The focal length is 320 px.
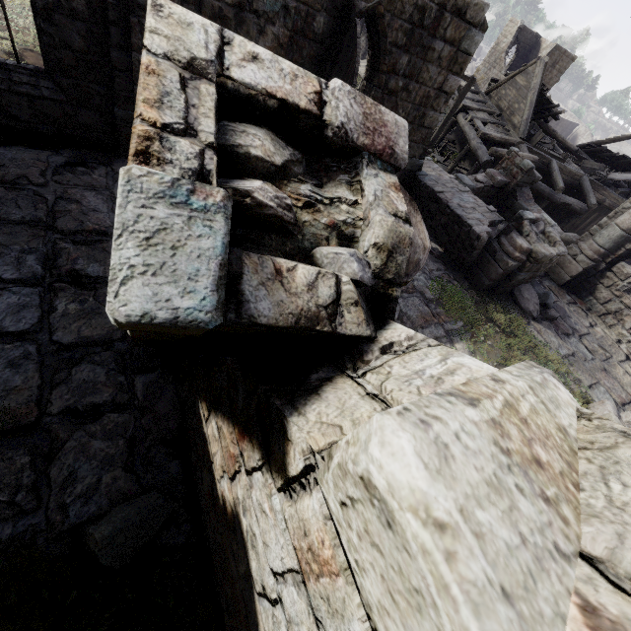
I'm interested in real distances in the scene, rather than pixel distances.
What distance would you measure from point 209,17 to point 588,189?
21278mm

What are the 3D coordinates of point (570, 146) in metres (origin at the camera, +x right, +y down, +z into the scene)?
(18.57, -12.32, 22.98)

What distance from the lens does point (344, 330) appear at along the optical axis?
1369 mm

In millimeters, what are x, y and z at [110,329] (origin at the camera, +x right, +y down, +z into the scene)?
(-3052, 213, 4707)

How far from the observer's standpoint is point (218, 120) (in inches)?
55.9

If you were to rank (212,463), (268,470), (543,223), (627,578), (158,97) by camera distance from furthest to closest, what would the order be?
1. (543,223)
2. (212,463)
3. (268,470)
4. (158,97)
5. (627,578)

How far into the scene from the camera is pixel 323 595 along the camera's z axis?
1.11m

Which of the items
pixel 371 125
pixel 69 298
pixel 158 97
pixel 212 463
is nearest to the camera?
pixel 158 97

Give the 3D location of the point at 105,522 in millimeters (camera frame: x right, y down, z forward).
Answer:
(-2138, 2098, 3205)

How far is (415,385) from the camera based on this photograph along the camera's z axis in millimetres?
1241

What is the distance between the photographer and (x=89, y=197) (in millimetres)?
6023

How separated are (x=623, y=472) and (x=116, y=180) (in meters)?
8.19

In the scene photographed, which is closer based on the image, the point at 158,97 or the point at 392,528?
the point at 392,528

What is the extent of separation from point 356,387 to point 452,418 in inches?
21.7

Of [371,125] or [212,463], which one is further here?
[212,463]

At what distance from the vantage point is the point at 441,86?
8734 mm

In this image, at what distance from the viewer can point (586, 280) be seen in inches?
463

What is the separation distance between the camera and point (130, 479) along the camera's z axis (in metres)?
3.78

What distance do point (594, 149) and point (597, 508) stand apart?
3380 centimetres

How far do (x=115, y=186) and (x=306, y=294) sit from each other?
702 cm

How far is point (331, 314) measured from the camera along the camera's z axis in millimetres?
1344

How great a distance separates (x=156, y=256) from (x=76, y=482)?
4055 mm
